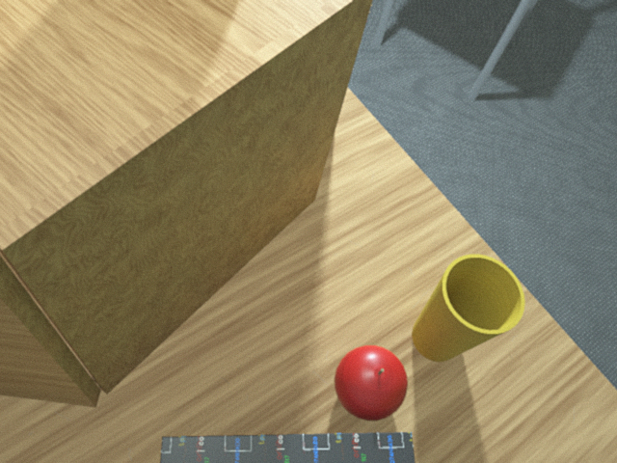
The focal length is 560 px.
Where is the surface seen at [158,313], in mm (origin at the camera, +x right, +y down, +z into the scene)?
(-118, 65, 439)

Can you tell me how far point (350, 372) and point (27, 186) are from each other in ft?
0.955

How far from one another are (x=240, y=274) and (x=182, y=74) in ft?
0.880

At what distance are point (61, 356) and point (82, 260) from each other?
0.091 m

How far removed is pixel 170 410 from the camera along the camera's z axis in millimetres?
468

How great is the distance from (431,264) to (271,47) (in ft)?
1.067

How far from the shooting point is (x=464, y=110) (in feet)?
6.115

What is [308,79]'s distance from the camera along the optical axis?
0.374 meters

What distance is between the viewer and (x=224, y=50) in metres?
0.314

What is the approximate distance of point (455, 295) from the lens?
507mm

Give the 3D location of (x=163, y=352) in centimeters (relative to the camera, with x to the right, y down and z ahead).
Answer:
(-12.7, 10.6, 49.1)

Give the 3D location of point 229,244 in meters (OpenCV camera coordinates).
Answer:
(-0.066, 0.011, 0.467)

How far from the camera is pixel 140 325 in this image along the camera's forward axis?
42.4cm

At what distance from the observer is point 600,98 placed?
6.528 feet

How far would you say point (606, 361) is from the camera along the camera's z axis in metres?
1.488

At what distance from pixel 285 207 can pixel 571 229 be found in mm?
1421

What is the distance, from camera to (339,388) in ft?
1.510
